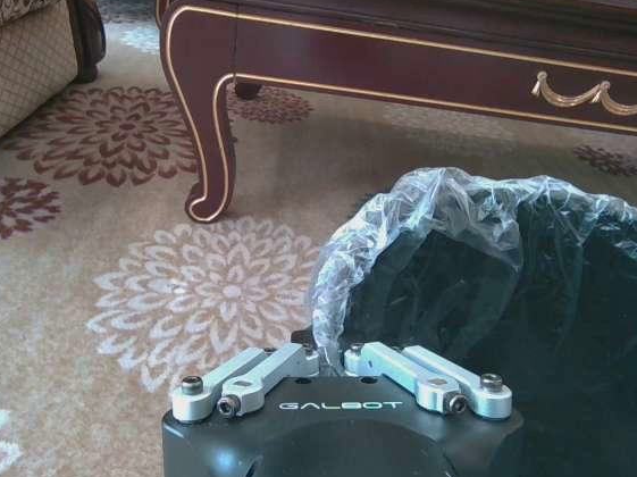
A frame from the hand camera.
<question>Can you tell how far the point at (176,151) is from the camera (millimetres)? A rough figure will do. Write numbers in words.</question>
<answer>one thousand one hundred thirty-six millimetres</answer>
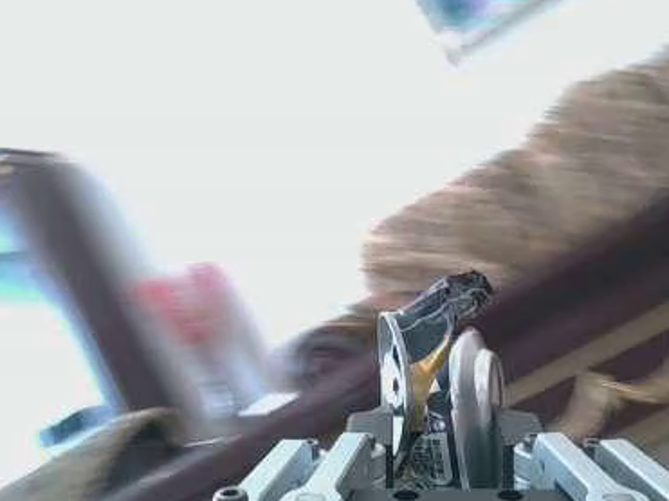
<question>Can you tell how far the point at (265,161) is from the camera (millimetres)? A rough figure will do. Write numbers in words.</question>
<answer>two thousand three hundred fifteen millimetres</answer>
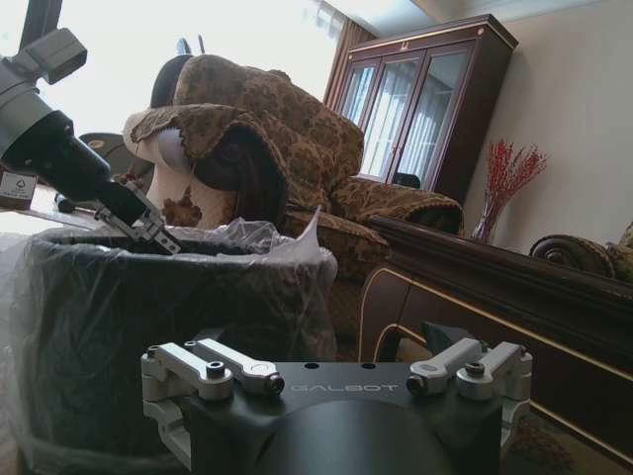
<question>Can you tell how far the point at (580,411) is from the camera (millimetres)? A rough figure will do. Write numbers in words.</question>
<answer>five hundred three millimetres</answer>
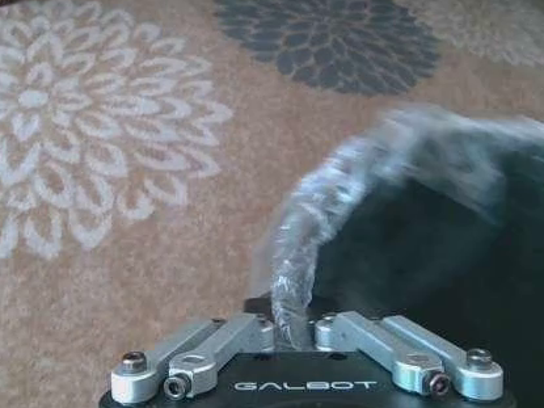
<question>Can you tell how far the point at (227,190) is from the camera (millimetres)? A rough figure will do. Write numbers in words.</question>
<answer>five hundred sixty-one millimetres</answer>
